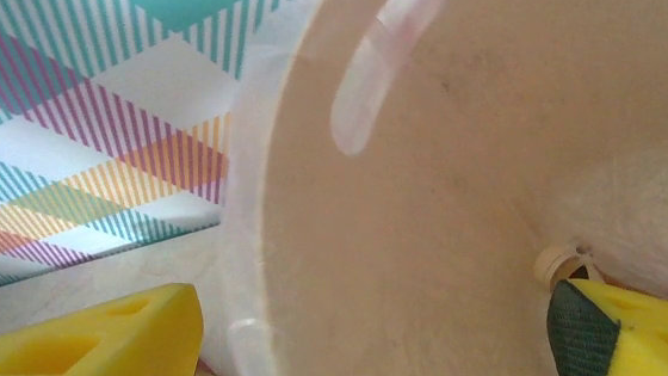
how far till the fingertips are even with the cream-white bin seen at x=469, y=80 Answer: about 16.3 cm
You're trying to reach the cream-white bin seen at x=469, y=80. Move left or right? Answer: right
